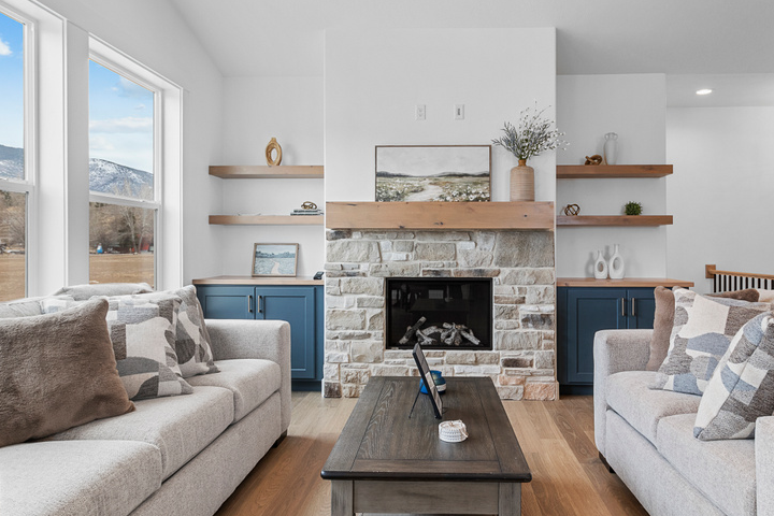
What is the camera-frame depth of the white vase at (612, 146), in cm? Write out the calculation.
Edges: (611, 132), (611, 165)
Actual size parallel to the image plane ≈ 28.4 cm
Size in pixels = 165 − 132 = 33 px
Focal length ≈ 520 px
Distance from the camera = focal length × actual size ÷ size in pixels = 520 × 28.4 ÷ 33 = 447.5 cm
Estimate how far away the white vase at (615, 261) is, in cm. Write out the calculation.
Edges: (616, 244), (616, 279)
Actual size parallel to the image plane ≈ 30.0 cm
Size in pixels = 279 − 244 = 35 px
Distance from the camera = focal length × actual size ÷ size in pixels = 520 × 30.0 ÷ 35 = 445.7 cm
